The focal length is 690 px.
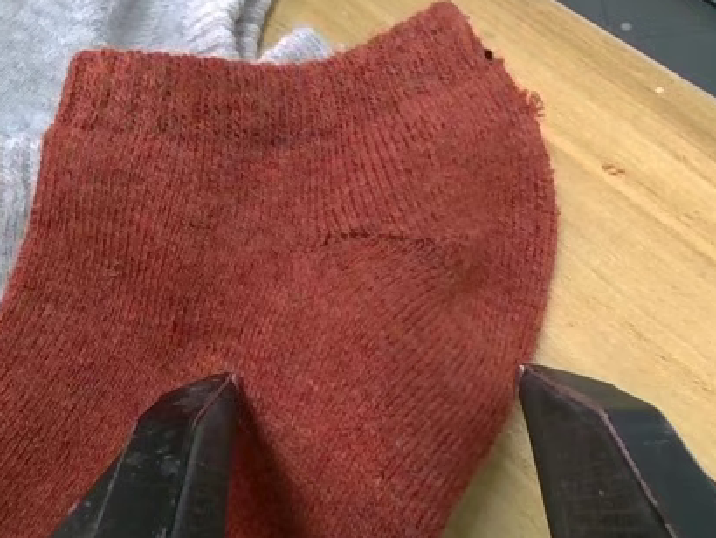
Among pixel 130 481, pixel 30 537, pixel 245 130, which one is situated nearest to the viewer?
pixel 130 481

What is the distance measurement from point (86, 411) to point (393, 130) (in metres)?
0.071

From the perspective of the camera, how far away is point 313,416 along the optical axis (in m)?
0.098

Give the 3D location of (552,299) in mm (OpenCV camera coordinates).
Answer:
(34, 6, 121)

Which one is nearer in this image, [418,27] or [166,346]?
[166,346]

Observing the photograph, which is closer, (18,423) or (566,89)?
(18,423)

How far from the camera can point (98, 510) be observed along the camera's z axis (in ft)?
0.210

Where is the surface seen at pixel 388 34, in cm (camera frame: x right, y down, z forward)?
(0.6, -4.7, 14.1)

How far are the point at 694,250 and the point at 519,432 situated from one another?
5.0 cm

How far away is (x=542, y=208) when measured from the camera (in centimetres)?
12.6

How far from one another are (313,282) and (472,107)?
50 millimetres

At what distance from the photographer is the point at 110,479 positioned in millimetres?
68

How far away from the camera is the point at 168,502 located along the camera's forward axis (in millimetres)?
65

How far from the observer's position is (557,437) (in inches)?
3.33

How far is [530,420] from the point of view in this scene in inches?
3.68

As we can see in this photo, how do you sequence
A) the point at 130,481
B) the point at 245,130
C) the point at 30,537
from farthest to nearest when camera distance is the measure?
the point at 245,130 → the point at 30,537 → the point at 130,481

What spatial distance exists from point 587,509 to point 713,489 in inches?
0.58

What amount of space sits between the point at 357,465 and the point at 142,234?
0.051m

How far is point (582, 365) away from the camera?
0.116 metres

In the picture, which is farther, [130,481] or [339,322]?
[339,322]

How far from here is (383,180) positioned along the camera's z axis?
0.118m

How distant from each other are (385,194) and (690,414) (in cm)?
6.3

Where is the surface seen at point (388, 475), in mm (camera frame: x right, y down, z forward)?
(4, 28, 92)
